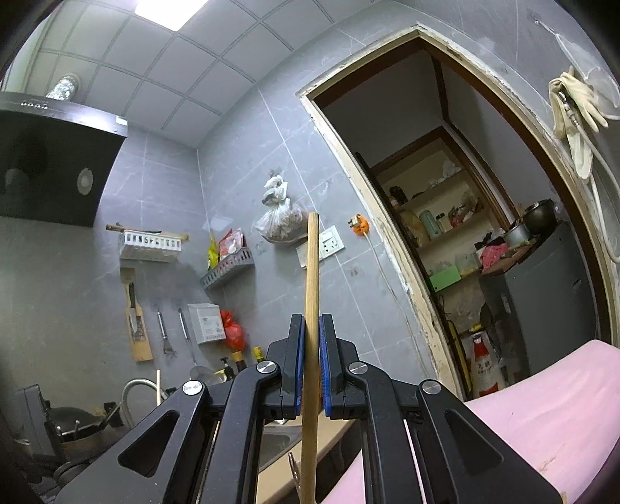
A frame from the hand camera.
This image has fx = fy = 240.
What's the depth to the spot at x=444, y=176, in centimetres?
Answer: That's 168.6 centimetres.
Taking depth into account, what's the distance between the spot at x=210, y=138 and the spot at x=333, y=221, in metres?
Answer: Straight line: 1.057 metres.
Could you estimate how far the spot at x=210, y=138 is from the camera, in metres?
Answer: About 1.276 metres from the camera.
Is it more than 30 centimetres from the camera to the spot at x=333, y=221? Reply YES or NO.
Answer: YES
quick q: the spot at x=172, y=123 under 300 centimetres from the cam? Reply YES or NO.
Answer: YES
